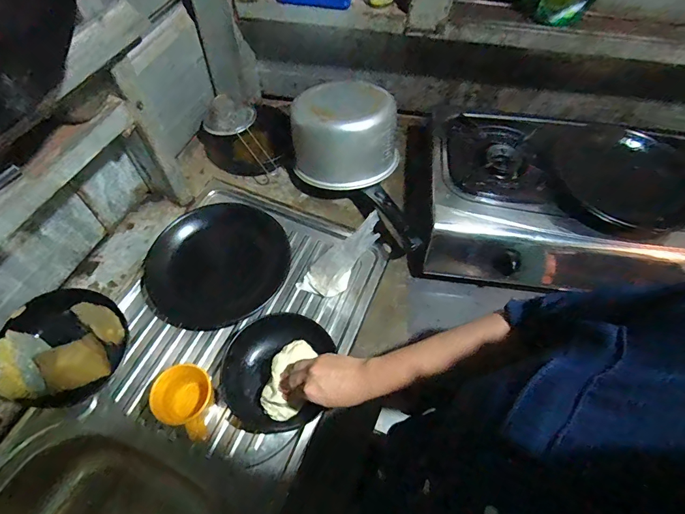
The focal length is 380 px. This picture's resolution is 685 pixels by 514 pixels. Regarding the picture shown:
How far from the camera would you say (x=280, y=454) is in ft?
1.857

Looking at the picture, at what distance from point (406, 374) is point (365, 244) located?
203 mm

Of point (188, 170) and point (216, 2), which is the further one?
point (188, 170)

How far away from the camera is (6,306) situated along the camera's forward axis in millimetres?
579

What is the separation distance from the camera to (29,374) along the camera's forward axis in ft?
1.732

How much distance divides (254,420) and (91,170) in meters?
0.488

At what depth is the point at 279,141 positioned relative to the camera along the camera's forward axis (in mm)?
857

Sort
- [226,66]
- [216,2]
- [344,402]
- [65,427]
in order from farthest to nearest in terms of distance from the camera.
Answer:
[226,66] > [216,2] > [65,427] > [344,402]

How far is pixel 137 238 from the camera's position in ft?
2.402

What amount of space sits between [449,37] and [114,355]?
0.795 metres

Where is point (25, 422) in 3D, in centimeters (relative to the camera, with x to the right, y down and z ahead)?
(-47.9, 25.0, 57.1)

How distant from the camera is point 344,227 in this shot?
772 millimetres

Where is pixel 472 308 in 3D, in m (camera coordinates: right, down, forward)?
(0.246, 0.098, 0.714)

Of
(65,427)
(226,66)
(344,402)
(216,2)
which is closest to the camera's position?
(344,402)

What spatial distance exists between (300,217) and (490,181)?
377 mm

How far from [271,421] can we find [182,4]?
2.463 feet

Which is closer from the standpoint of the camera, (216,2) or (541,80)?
(216,2)

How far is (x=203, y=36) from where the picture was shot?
2.444ft

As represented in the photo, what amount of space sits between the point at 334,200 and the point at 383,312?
0.269 metres

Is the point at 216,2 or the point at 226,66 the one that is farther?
the point at 226,66

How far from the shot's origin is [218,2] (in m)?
0.686

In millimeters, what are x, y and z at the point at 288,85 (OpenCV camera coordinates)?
(-128, -402, 885)

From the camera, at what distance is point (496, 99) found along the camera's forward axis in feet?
2.824
